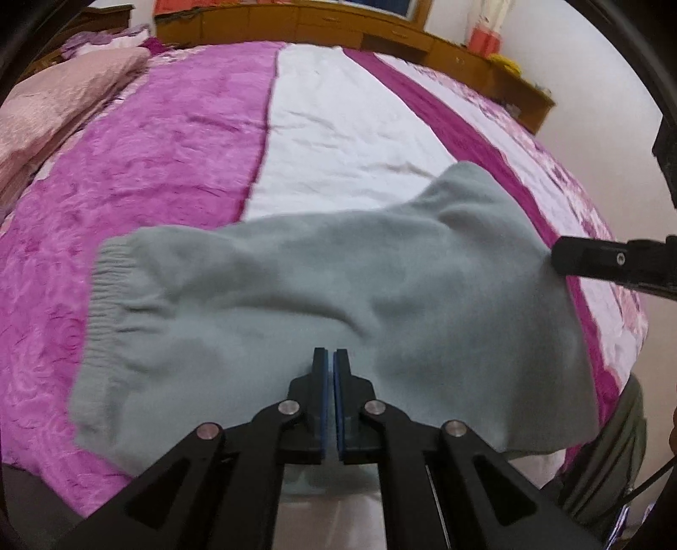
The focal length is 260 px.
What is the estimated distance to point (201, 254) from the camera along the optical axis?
0.458ft

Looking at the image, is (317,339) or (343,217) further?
(343,217)

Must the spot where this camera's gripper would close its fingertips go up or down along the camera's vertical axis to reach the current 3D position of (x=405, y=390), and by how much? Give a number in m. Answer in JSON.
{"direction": "down", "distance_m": 0.020}

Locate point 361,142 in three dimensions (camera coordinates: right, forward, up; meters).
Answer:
(0.044, 0.299, 0.192)

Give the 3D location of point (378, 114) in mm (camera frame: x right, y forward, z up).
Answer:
(88, 364, 297)

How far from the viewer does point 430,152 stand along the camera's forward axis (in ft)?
1.049

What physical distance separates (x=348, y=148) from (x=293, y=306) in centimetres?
23.6

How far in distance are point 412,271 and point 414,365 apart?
56 mm

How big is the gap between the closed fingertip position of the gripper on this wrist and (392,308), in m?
0.047

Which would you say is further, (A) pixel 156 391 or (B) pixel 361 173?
(B) pixel 361 173

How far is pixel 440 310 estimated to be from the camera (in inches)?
5.34

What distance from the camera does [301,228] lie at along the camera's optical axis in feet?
0.523

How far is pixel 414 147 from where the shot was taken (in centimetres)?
31.8

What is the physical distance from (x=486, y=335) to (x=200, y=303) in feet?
0.533

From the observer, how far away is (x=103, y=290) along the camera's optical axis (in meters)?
0.112

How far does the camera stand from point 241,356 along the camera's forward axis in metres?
0.127

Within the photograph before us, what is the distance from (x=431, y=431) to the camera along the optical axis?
6.6cm

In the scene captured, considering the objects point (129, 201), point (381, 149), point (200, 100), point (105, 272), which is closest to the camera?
point (105, 272)

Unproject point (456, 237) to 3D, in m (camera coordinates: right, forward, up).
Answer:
(0.085, 0.152, 0.033)

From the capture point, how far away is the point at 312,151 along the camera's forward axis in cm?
27.3

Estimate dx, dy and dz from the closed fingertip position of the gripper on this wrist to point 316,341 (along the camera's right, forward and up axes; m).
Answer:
(-0.006, 0.006, 0.007)

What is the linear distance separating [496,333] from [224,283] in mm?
157

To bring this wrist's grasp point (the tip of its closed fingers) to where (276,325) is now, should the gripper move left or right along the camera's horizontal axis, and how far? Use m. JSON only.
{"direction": "left", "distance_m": 0.027}

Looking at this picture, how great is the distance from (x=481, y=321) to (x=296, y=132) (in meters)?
0.308

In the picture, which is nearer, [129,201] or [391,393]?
[391,393]

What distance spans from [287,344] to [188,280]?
69mm

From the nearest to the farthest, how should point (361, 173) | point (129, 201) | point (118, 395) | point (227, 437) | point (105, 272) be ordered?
point (227, 437)
point (118, 395)
point (105, 272)
point (129, 201)
point (361, 173)
